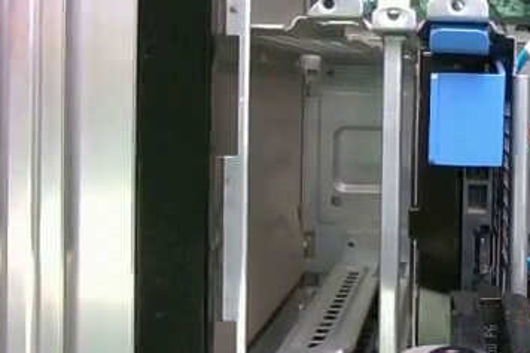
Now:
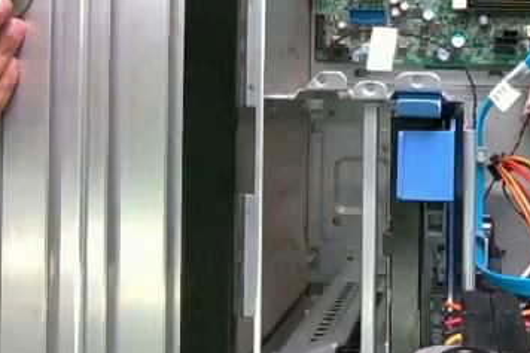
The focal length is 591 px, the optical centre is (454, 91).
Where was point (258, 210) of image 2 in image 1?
[242, 177]
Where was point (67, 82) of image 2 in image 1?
[15, 37]
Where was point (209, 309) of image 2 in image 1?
[174, 310]
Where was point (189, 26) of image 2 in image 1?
out of view
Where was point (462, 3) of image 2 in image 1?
out of view
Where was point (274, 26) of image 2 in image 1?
out of view
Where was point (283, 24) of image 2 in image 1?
out of view
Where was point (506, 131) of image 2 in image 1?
out of view
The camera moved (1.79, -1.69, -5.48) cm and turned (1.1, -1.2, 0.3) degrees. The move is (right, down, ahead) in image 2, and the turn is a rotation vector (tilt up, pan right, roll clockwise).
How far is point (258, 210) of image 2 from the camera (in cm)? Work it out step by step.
Match in image 1: (242, 177)
Lens distortion: small
Corrected for the turn = (242, 177) rotated by (-1.1, 1.2, -0.3) degrees = (256, 189)
Parallax in y = 189 - 210 = -21 px
Pixels from centre = 189 - 91 = 98 px
Depth = (focal length * move down - pixels from centre * move ahead) / parallax = (591 * (-1.69) - 98 * (-5.48)) / (-21) = (-998.79 - (-537.04)) / (-21) = -461.75 / (-21) = 22.0 cm
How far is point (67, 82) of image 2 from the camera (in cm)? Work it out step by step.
Match in image 1: (15, 37)
Lens distortion: too large to triangulate
Depth by eye: about 38.4 cm
